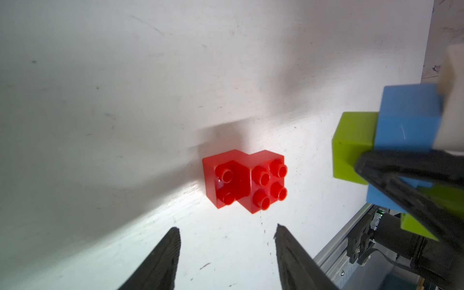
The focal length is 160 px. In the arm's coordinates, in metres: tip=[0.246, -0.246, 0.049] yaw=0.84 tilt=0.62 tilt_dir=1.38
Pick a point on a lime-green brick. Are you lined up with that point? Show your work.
Lime-green brick: at (355, 133)
Going straight down, the gripper lands at: (203, 202)
Offset right in the picture ≈ 0.073 m
Offset up in the picture ≈ 0.053 m
Picture right, in the arm's axes = (cos(yaw), sin(yaw)) = (cos(0.84), sin(0.84)) = (0.667, 0.745)
Picture up, in the arm's axes = (-sin(yaw), cos(yaw)) = (-0.745, 0.667)
Move = offset right · picture right + offset up · picture up = 0.073 · (0.667, 0.745) + 0.053 · (-0.745, 0.667) = (0.009, 0.090) m
Target = tip + move = (0.246, -0.246) + (0.009, 0.090) = (0.255, -0.156) m
Length of the move = √(0.009² + 0.090²) = 0.090 m
Lined up (within 0.02 m)? 0.090 ≥ 0.02, so no
